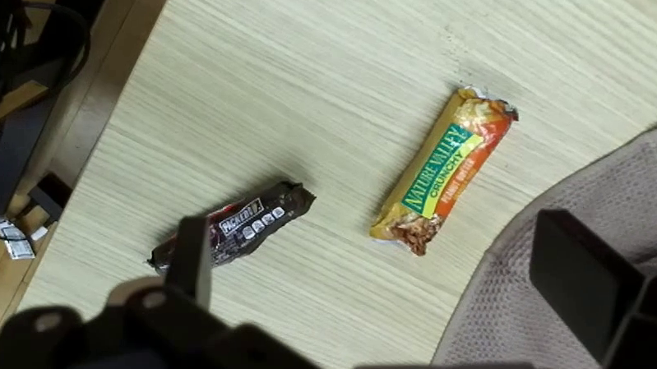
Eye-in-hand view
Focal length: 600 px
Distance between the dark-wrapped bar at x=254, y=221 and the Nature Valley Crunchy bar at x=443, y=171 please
roughly 13.4 cm
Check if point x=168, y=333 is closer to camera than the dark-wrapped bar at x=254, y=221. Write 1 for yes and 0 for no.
1
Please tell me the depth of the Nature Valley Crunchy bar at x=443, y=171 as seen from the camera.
roughly 42.1 cm
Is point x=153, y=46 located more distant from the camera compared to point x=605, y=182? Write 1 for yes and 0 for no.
0
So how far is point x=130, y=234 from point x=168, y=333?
roughly 35.9 cm
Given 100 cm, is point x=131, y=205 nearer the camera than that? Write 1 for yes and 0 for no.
1
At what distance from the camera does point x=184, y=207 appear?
roughly 43.5 cm
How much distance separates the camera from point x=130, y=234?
roughly 43.7 cm
